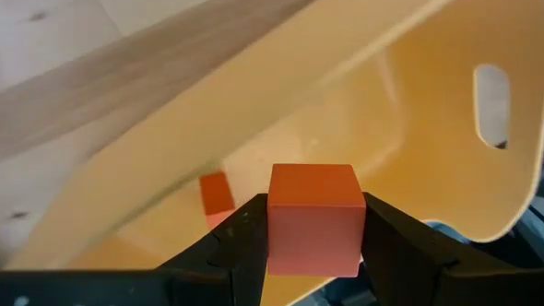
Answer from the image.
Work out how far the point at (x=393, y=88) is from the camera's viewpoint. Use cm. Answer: 17.4 cm
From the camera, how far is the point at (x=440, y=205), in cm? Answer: 16.8 cm
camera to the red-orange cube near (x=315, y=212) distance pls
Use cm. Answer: 9.0 cm
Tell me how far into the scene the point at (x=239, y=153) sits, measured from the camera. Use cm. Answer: 17.1 cm
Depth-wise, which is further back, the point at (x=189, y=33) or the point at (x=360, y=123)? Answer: The point at (x=360, y=123)
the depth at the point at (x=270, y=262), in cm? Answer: 9.7 cm
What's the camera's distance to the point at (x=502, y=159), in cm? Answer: 13.7 cm
